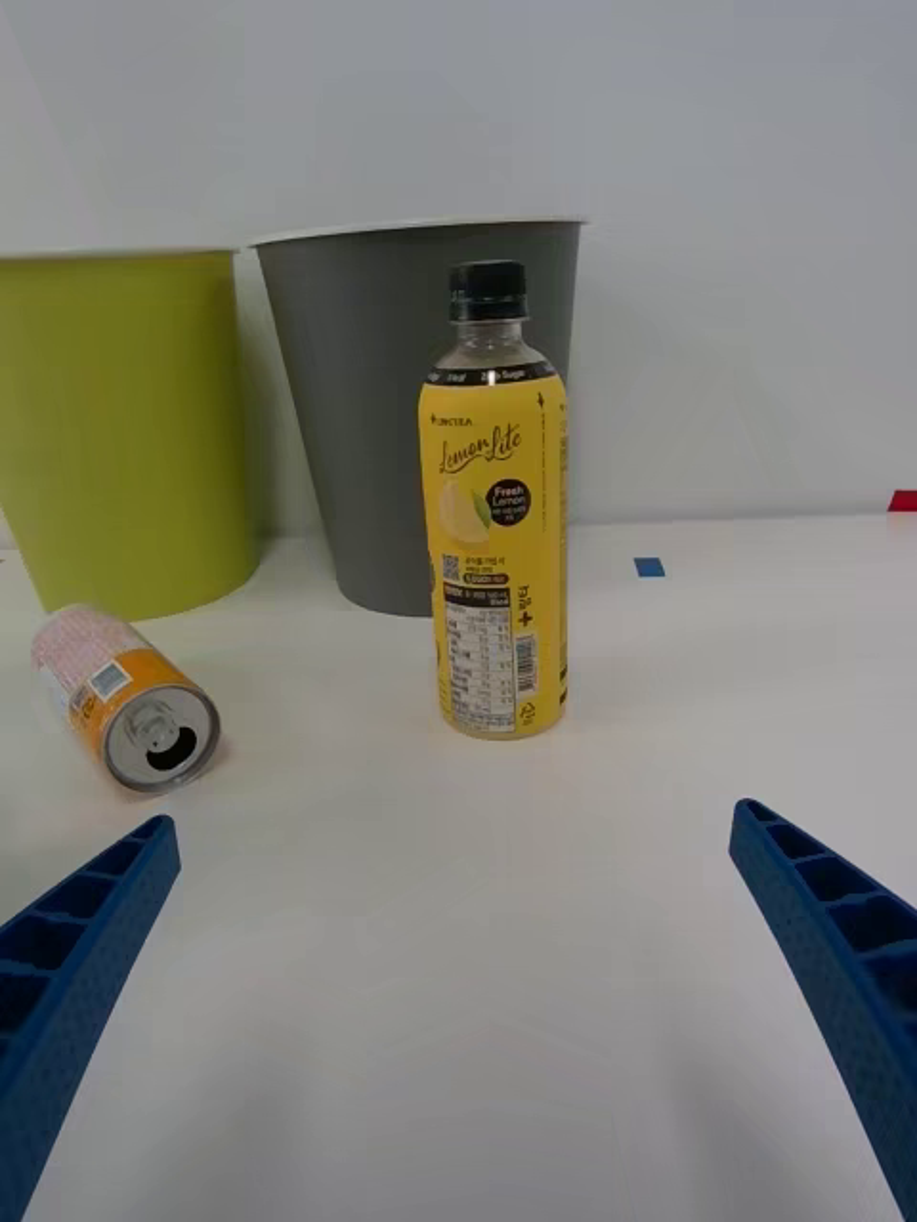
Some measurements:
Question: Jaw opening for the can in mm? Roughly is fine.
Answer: 50mm

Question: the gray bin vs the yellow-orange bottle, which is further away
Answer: the gray bin

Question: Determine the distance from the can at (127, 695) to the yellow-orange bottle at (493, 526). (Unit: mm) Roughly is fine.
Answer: 172mm

